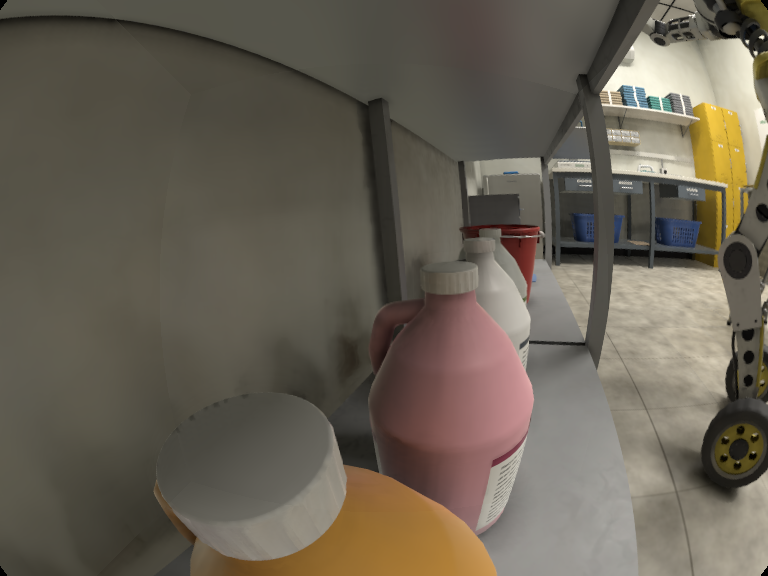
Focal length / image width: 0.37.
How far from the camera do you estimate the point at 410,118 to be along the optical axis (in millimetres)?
806

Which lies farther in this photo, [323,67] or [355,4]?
[323,67]

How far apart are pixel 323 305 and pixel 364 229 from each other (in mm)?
234

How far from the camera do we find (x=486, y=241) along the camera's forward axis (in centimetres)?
35.7

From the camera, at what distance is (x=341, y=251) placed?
0.60 metres

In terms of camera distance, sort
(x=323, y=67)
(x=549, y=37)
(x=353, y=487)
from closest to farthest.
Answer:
(x=353, y=487) < (x=549, y=37) < (x=323, y=67)

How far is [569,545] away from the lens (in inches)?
6.70

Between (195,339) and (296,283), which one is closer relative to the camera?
(195,339)

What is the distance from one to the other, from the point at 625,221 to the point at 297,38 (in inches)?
137.58

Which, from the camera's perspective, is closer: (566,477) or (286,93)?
(566,477)

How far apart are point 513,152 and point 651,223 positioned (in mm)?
1742

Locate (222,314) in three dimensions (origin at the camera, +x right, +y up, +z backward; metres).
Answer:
(-0.221, -0.036, -0.347)

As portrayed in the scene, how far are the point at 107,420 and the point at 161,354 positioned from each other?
0.361ft

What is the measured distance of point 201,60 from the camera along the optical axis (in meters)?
0.25

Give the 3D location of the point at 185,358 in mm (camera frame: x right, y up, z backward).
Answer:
(-250, -89, -292)

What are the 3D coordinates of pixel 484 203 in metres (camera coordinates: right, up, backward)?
(0.667, 0.561, -1.761)

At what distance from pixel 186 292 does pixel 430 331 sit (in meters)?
0.29

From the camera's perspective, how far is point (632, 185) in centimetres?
172.3

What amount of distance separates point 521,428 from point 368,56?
0.60 m

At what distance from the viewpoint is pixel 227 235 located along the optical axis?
35.0 centimetres

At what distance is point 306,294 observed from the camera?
19.97 inches

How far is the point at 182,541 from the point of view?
8.65 inches

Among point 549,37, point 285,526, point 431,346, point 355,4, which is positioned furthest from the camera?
point 549,37
